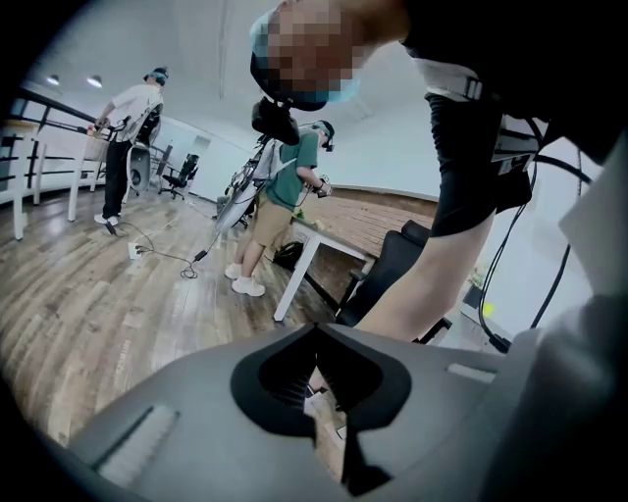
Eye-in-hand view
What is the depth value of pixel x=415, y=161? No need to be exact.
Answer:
About 110 cm from the camera.
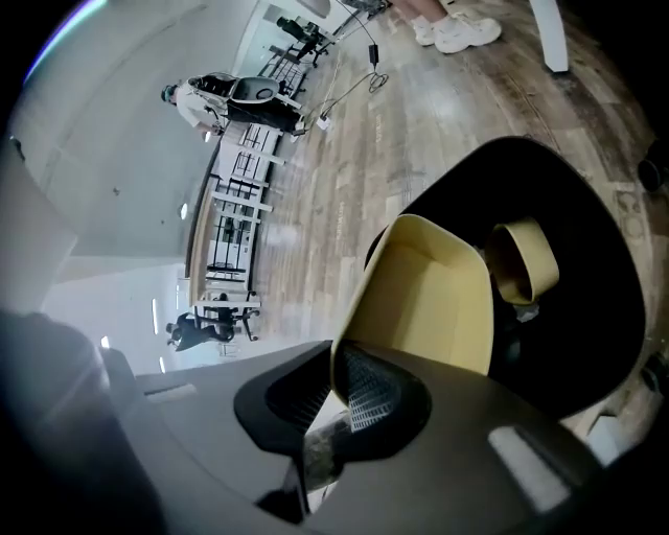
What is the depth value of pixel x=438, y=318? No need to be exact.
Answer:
About 14 cm from the camera.
